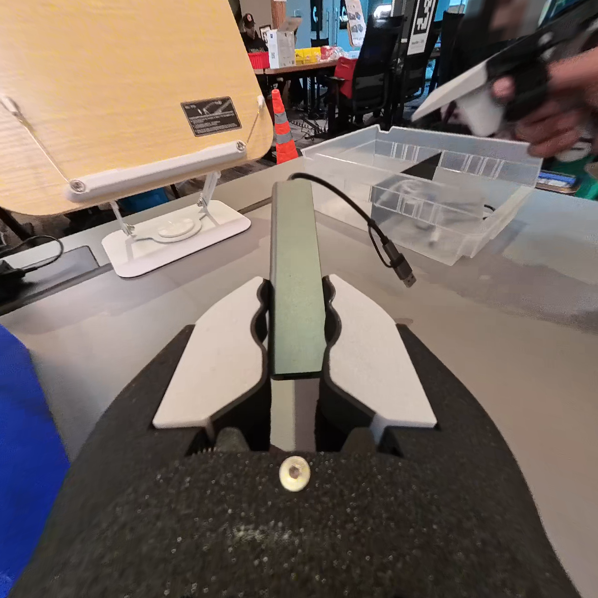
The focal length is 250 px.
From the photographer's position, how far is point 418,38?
133.3 centimetres

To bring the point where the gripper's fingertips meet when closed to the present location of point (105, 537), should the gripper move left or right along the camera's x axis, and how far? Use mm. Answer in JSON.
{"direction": "left", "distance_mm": 30}

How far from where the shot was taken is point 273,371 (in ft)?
0.36

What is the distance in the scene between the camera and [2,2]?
0.23m

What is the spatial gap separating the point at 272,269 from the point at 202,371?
0.07m

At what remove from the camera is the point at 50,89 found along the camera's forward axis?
25.2 centimetres

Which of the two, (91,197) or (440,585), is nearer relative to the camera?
(440,585)

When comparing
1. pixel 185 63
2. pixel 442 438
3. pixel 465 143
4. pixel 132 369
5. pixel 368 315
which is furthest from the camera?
pixel 465 143

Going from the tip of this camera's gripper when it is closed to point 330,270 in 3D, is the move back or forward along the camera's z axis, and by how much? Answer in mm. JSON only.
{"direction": "forward", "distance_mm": 203}

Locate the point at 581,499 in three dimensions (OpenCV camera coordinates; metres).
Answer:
(0.183, 0.130, 0.162)

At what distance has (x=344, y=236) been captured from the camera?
405 millimetres

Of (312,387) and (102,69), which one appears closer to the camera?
(312,387)

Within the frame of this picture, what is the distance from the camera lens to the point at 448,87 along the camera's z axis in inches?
9.22

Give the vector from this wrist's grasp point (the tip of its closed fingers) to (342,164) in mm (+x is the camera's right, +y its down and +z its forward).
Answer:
(64, -185, 221)

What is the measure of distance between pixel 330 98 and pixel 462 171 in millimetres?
2957

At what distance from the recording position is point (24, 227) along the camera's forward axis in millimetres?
2006

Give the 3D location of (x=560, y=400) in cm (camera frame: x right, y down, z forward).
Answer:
(21.5, 8.3, 20.6)

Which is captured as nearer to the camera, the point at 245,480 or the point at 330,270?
the point at 245,480

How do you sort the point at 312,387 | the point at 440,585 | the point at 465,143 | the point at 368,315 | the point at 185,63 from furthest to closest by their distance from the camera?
the point at 465,143
the point at 185,63
the point at 312,387
the point at 368,315
the point at 440,585

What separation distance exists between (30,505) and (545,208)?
2.245ft

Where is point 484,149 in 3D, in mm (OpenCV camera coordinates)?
(293, -237, 397)

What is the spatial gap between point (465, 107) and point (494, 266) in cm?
19.3

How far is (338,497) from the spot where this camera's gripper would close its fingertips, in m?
0.11

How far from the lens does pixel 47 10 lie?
0.810 feet

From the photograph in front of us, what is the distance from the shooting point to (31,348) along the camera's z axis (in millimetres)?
280

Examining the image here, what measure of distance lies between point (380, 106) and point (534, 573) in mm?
3405

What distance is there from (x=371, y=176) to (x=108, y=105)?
0.32 meters
